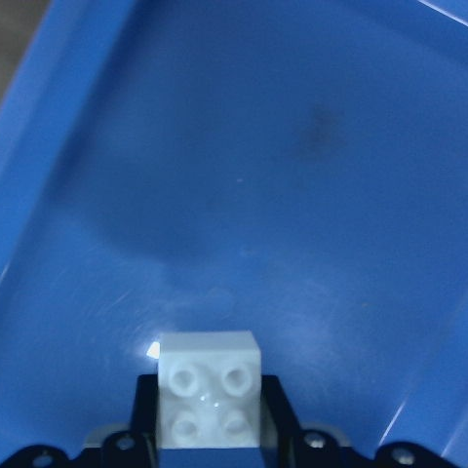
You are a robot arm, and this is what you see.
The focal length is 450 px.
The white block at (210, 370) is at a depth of 14.7cm.
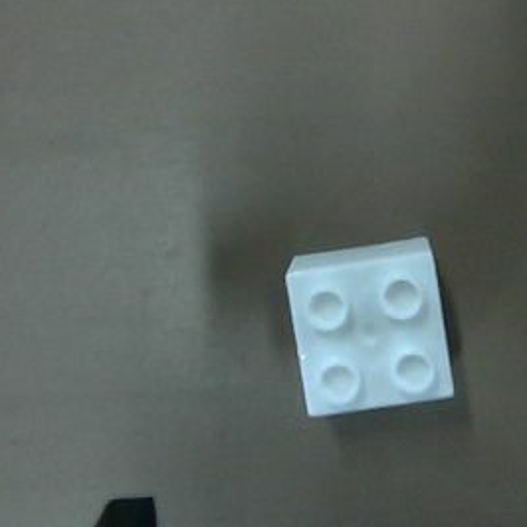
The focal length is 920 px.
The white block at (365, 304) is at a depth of 18.8cm.
